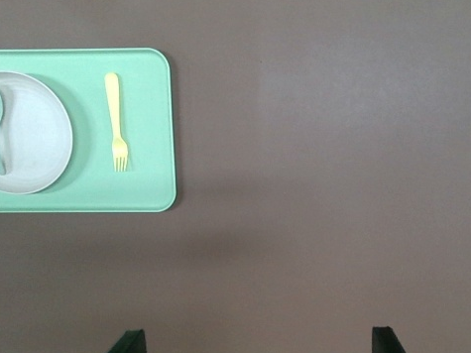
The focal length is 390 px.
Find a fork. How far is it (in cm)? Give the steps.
Position in the image: (115, 121)
Edge pixels: (112, 72), (122, 171)
Apparent span = sqrt((122 - 112)^2 + (171 - 72)^2) = 100 px
Actual span: about 16.0 cm
Depth = focal length * actual span / apparent span = 390 * 16.0 / 100 = 62.4 cm
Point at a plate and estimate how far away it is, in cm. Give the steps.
Position in the image: (35, 138)
Edge pixels: (18, 73), (18, 193)
Apparent span = 193 - 73 = 120 px
Actual span: about 19.7 cm
Depth = focal length * actual span / apparent span = 390 * 19.7 / 120 = 64.0 cm
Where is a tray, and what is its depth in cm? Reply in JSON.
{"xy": [149, 187], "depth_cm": 64.6}
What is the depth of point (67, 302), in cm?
68.5
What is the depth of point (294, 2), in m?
0.59
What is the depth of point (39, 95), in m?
0.62
